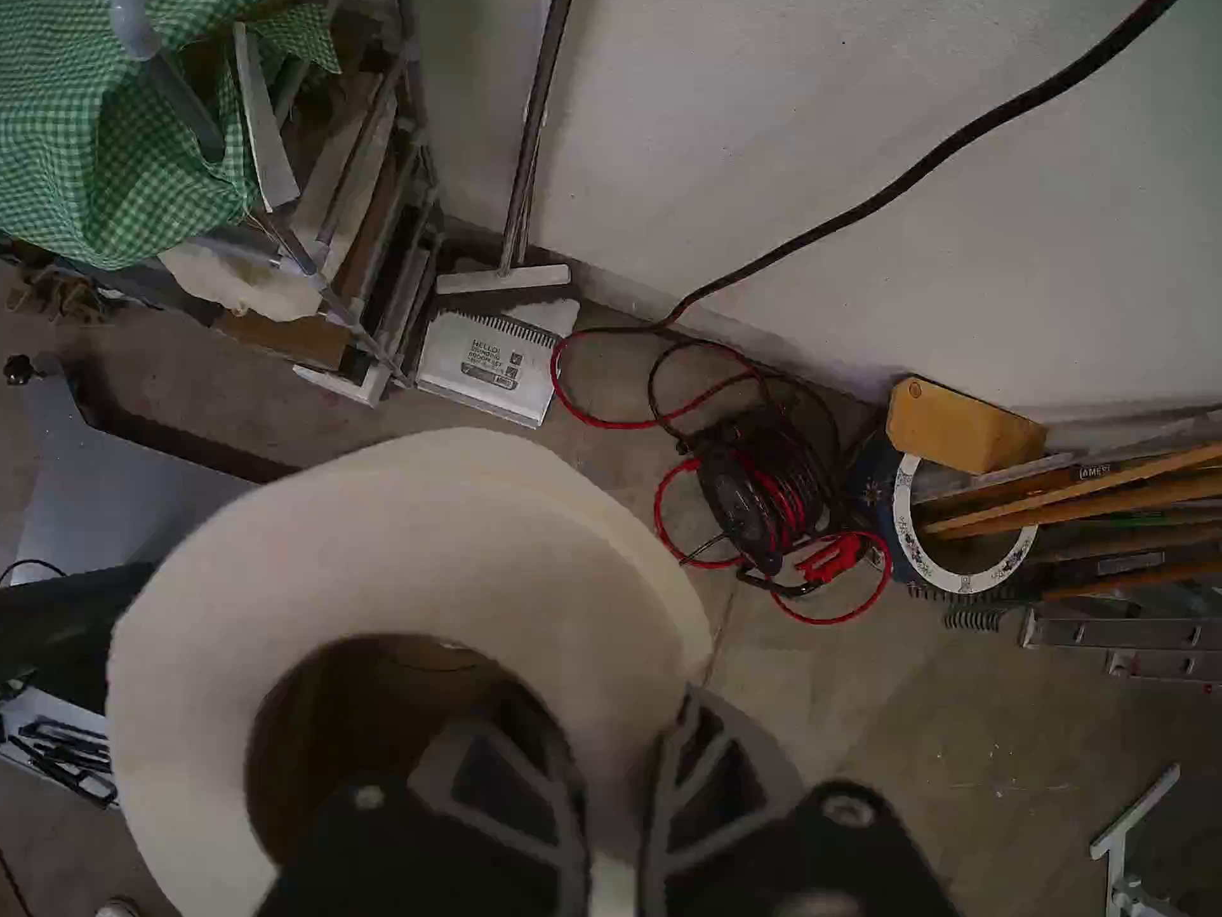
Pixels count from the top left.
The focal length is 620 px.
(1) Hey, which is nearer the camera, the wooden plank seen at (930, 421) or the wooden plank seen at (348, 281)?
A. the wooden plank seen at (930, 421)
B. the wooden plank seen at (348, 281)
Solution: B.
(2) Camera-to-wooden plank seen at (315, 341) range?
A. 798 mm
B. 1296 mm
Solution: A.
